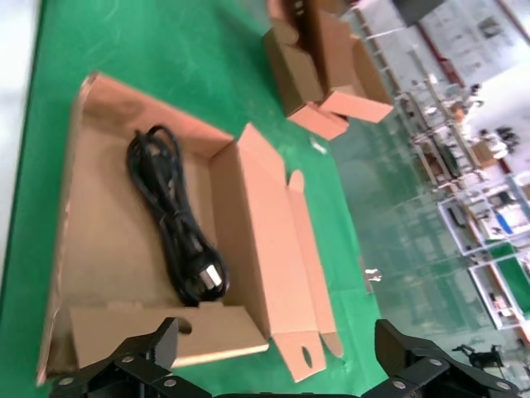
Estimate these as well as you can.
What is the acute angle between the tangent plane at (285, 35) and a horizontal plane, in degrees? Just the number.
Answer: 51
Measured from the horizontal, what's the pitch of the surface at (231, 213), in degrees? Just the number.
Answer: 81
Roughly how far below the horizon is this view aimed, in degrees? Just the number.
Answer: 35
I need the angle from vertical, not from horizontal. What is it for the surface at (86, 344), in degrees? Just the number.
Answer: 60
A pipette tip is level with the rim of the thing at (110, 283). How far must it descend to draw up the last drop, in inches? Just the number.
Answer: 2.1
